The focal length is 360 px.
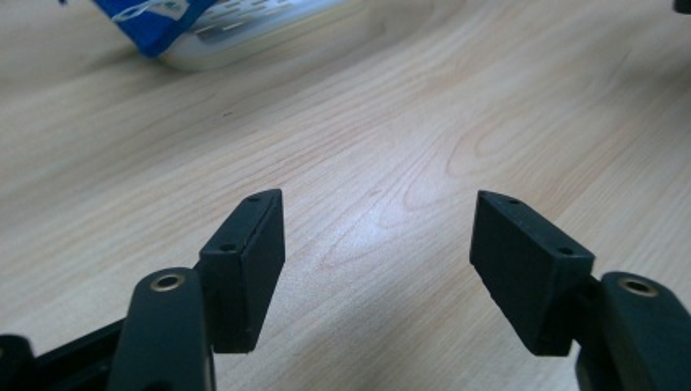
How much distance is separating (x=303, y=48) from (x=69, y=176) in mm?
154

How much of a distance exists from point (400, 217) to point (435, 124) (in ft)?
0.213

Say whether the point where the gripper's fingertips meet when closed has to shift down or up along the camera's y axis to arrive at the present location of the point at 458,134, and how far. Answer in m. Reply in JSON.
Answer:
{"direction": "up", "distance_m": 0.040}

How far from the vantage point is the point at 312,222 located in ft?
0.504

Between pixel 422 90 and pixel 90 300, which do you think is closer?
pixel 90 300

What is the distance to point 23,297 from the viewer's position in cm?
13.4

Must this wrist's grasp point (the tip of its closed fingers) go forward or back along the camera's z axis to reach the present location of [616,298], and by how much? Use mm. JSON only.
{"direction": "back", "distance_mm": 54}

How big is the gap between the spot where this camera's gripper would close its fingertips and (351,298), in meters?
0.038

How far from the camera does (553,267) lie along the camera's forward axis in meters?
0.067

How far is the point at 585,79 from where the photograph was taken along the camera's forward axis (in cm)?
21.7

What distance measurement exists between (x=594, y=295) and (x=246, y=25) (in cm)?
22.9

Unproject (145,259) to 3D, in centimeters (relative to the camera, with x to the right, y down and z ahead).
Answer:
(-8.2, 2.6, 14.4)

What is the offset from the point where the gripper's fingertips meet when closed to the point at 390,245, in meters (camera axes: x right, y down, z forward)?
(0.009, 0.013, 0.034)

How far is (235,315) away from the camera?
7.2cm

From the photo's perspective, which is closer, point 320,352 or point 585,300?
point 585,300

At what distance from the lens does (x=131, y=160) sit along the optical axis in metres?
0.176

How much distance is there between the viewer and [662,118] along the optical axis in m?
0.195

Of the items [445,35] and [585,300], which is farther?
[445,35]

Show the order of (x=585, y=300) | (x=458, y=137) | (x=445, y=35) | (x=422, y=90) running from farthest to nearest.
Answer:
1. (x=445, y=35)
2. (x=422, y=90)
3. (x=458, y=137)
4. (x=585, y=300)

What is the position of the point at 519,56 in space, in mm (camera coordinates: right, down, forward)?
(114, -92, 231)

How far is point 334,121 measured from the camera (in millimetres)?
193

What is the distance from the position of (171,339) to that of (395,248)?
105 mm

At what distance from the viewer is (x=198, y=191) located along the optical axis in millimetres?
164

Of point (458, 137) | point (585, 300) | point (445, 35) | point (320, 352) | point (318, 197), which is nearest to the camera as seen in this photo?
point (585, 300)

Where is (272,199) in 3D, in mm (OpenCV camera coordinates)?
(-19, 1, 93)

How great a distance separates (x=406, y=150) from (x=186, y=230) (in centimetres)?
11.0

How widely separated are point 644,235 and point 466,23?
18.2 cm
